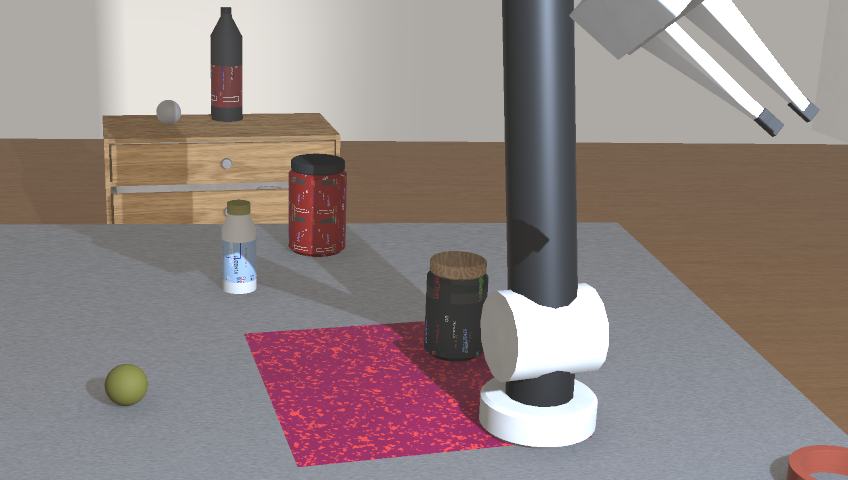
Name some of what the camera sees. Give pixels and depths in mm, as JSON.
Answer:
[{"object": "bottle", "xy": [238, 249], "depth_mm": 1529}, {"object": "ball", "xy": [126, 384], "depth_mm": 1190}]

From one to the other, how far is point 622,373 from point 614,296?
0.264 metres

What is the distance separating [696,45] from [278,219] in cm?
241.4

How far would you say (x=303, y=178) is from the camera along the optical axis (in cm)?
167.4

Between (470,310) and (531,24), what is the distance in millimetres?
363

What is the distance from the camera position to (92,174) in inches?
198.00

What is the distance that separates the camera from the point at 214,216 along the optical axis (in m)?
3.109

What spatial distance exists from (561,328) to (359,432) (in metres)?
0.225

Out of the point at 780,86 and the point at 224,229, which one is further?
the point at 224,229

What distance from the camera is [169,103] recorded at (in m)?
3.227

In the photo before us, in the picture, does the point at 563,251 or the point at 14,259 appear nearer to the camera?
the point at 563,251

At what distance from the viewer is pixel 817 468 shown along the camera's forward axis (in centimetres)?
113.1

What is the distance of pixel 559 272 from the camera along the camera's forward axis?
114.1 centimetres

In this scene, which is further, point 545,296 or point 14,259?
point 14,259

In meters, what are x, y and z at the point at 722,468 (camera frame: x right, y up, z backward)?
(0.284, -0.218, -1.133)

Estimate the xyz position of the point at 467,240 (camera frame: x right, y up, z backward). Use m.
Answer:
(0.066, -0.001, -1.817)

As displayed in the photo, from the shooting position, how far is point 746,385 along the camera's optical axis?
1.326 metres

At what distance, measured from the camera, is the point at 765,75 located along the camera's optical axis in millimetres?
764
